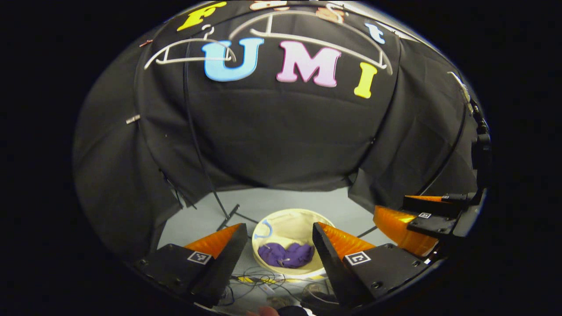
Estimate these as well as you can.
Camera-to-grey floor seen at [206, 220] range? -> about 940 mm
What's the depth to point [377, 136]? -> about 885 mm
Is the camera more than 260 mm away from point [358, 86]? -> yep
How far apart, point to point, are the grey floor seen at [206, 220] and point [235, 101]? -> about 1025 mm
